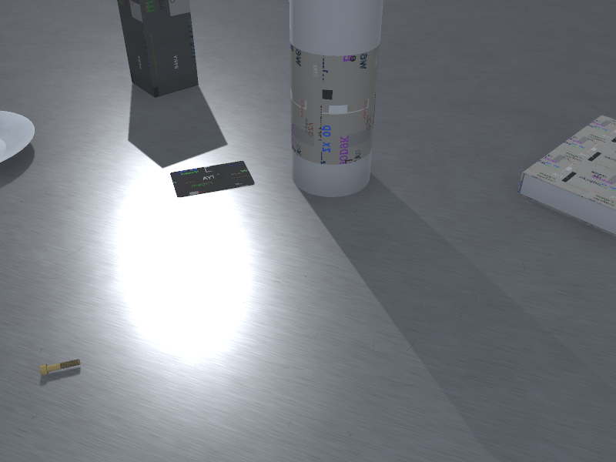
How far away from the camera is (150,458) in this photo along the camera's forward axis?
0.394 m

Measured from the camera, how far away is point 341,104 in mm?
581

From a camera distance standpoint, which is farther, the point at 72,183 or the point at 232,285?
the point at 72,183

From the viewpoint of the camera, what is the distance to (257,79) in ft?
2.950

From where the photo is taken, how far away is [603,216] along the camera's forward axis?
1.943 ft

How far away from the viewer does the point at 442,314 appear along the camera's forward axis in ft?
1.647

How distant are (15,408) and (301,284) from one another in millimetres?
241

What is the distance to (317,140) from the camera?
0.607 metres

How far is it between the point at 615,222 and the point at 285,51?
60.5cm

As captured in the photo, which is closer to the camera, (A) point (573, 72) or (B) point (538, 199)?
(B) point (538, 199)

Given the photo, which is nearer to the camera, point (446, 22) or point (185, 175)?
point (185, 175)

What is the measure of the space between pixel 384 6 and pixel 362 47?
71.0cm

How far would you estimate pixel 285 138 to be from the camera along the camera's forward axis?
0.749 meters

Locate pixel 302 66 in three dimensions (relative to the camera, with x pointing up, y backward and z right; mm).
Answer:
(156, -571, -5)

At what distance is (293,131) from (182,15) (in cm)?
30.6

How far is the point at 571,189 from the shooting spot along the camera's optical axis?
60.6cm

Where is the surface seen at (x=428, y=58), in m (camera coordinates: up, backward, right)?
(0.280, -0.973, 0.195)
